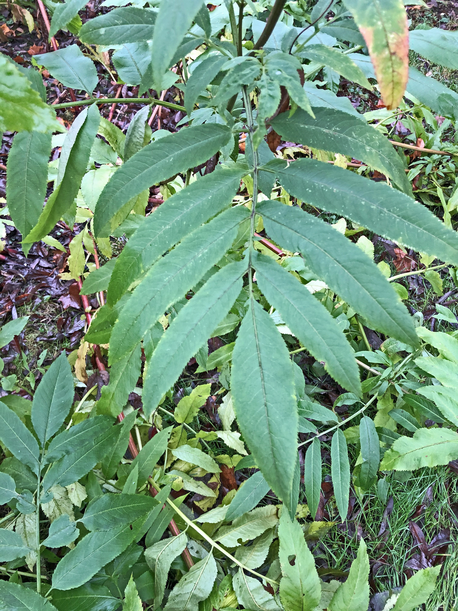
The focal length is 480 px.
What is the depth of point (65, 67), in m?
0.40
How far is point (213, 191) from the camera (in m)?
0.32
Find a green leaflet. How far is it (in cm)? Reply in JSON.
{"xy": [265, 398], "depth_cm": 26.3}
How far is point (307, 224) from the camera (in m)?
0.30
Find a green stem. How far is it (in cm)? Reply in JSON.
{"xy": [120, 101], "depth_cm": 41.3}
